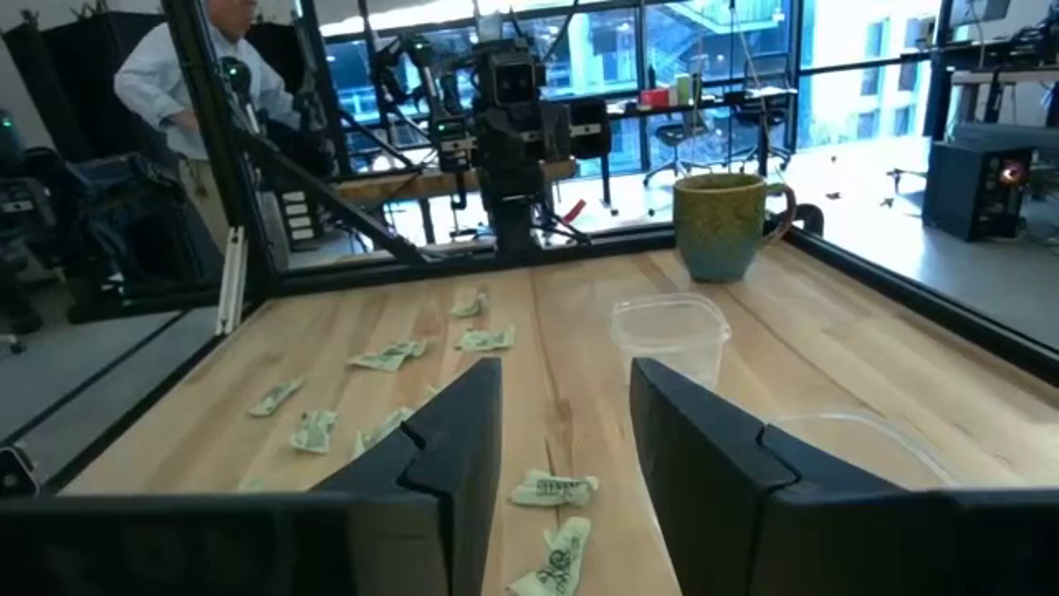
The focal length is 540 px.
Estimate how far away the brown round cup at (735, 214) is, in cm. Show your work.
Physical size: about 12.4 cm
Opposite edges: (735, 174), (735, 280)
Size in the image = 280 - 174 = 106 px
Distance = focal length * physical size / size in the image = 540 * 12.4 / 106 = 63.2 cm
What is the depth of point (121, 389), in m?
2.25
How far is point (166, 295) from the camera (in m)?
0.77
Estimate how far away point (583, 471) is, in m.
0.35
